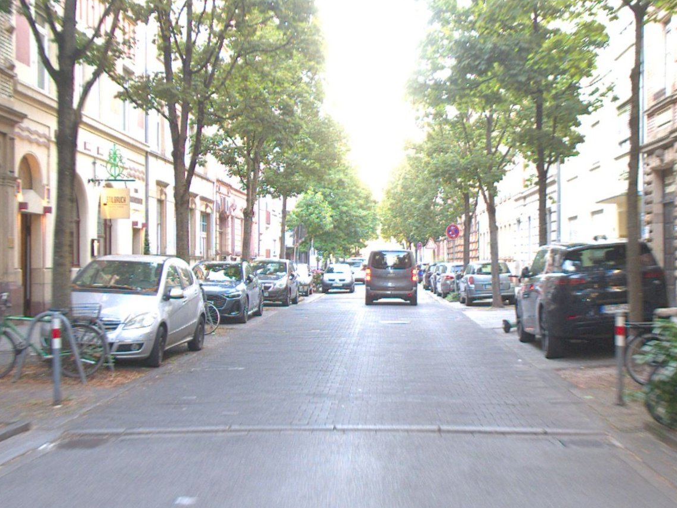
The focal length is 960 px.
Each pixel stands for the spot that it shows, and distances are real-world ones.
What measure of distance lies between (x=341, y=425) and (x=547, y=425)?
81.2 inches

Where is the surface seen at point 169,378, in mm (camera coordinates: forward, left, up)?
(13644, 2362, -1668)

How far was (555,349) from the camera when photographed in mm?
15090

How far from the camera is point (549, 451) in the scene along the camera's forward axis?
27.0 feet

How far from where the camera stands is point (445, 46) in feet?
69.5

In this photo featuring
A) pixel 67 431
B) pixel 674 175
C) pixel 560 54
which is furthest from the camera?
pixel 674 175

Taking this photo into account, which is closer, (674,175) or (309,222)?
(674,175)

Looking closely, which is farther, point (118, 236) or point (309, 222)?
point (309, 222)

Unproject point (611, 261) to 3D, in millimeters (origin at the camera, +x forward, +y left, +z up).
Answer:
(16167, -4631, -129)

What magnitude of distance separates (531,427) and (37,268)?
16164mm

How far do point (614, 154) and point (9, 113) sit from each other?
17486mm

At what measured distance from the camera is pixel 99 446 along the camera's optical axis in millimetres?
8966

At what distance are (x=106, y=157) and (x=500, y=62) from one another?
13.4 metres

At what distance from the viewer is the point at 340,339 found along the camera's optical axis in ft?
63.1

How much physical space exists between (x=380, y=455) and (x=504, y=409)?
297cm

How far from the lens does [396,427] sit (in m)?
9.31

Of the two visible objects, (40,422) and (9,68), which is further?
(9,68)

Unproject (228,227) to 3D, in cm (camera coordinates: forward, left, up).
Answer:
(4846, 546, 125)

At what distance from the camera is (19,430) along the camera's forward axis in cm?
943

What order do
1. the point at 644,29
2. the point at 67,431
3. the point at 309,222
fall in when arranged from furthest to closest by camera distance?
the point at 309,222, the point at 644,29, the point at 67,431

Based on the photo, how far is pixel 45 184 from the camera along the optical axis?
23.1 metres

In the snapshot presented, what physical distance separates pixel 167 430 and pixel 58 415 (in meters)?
1.56

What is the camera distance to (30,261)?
75.4ft
